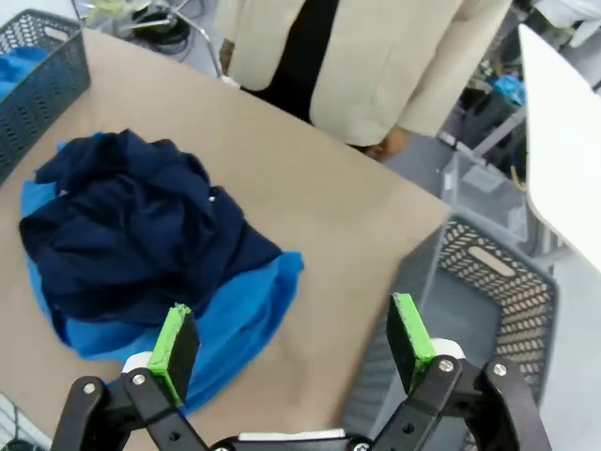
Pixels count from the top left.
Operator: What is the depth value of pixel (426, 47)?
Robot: Approximately 50.5 cm
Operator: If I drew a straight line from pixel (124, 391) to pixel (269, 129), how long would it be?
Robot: Approximately 47.9 cm
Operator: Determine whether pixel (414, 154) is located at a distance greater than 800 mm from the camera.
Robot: Yes
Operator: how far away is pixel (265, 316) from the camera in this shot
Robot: Approximately 37.1 cm
